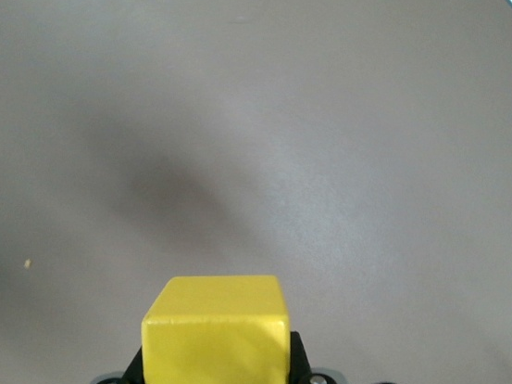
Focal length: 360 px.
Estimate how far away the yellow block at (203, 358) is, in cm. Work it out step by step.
True span: about 4.9 cm
Edge pixels: (143, 358), (289, 358)
Span in the image = 289 - 143 = 146 px
Distance from the camera = focal length * true span / span in the image = 360 * 4.9 / 146 = 12.1 cm
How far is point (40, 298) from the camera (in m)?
0.342
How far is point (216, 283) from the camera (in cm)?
15.6
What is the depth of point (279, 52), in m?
0.315
